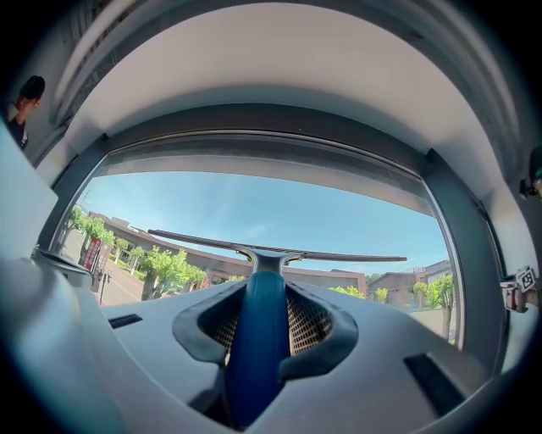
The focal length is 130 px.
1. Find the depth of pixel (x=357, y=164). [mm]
374
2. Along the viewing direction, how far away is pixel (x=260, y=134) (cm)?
35
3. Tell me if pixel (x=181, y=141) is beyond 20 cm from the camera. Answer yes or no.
yes
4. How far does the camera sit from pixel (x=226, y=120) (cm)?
33
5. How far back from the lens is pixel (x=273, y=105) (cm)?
31
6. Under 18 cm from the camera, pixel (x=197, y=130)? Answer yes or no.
no
